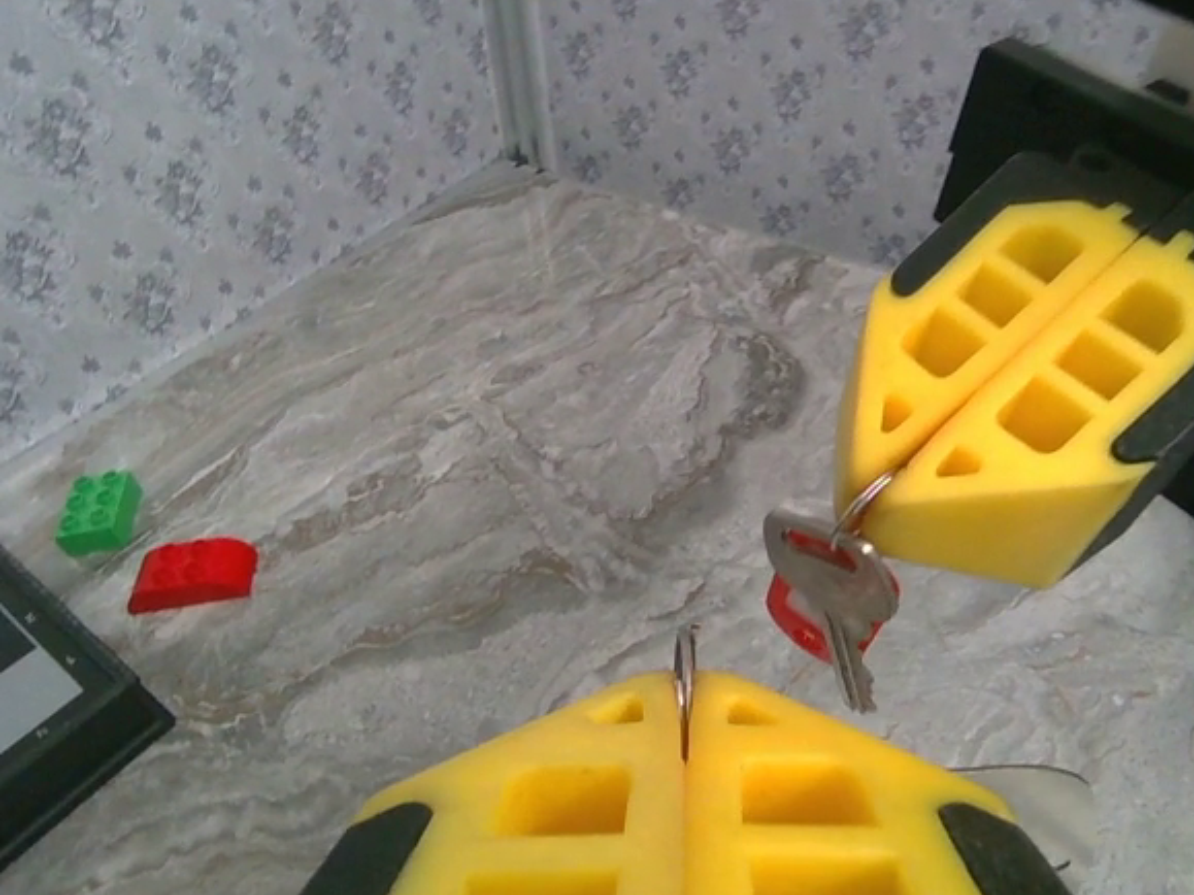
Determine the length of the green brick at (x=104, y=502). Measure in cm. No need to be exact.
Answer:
Estimated 5 centimetres.
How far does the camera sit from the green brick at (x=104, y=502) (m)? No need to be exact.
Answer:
Looks like 0.48 metres.
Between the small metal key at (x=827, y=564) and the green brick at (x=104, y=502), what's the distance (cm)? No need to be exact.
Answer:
50 centimetres or so.
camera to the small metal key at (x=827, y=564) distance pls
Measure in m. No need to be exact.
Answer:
Around 0.13 metres.
